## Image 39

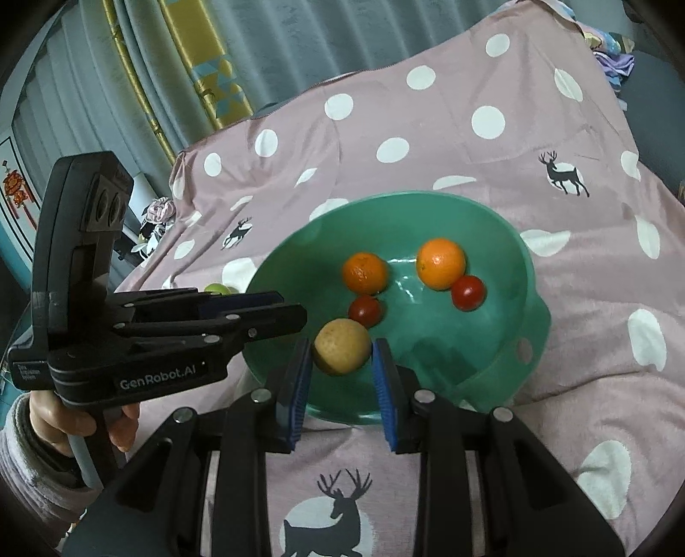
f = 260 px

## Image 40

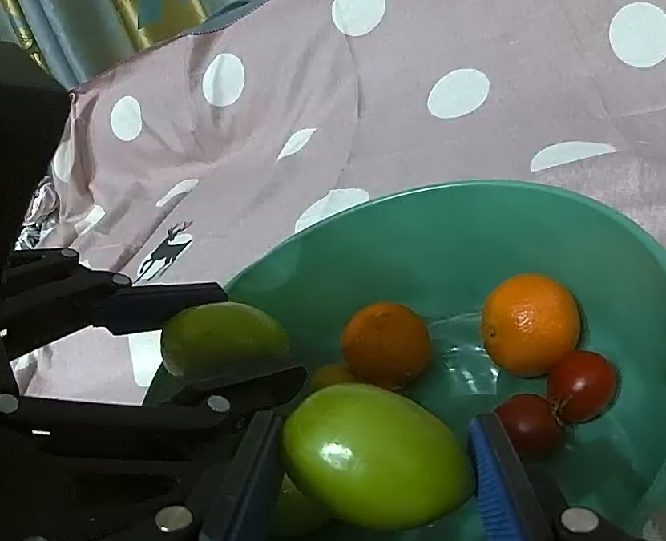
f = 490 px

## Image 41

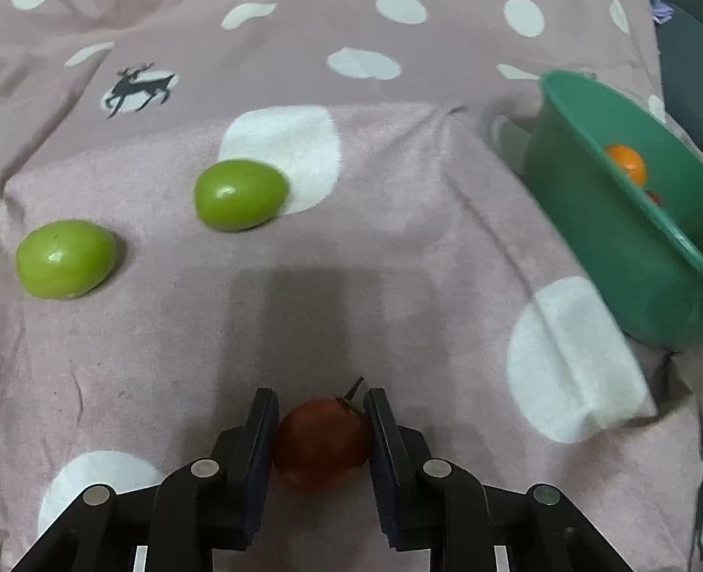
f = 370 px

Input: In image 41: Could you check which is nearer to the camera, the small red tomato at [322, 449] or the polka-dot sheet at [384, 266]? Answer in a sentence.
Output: The small red tomato is closer to the camera.
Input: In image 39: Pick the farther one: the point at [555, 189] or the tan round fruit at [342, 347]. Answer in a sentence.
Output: My answer is the point at [555, 189].
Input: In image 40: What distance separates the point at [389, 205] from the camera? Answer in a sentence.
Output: I'd say 24.3 centimetres.
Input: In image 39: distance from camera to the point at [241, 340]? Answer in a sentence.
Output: It's roughly 11.9 centimetres from the lens.
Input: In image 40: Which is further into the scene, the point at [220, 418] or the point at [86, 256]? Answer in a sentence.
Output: The point at [86, 256] sits farther back.
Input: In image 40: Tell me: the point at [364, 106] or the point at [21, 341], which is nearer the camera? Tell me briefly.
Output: The point at [21, 341], it seems.
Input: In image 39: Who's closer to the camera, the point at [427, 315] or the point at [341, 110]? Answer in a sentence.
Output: That's the point at [427, 315].
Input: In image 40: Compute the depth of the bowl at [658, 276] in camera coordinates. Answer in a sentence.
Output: The camera is 13.6 centimetres from the bowl at [658, 276].
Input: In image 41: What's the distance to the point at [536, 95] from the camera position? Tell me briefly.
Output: 30.9 centimetres or so.
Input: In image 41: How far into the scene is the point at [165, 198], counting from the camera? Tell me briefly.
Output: Looks like 16.6 centimetres.
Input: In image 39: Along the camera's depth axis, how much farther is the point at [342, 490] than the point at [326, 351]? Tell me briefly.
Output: Approximately 2.8 centimetres.
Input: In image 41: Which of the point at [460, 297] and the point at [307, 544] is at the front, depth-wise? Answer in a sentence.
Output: The nearer one is the point at [307, 544].
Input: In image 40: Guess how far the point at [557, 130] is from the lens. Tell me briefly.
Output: Roughly 37.9 centimetres from the viewpoint.
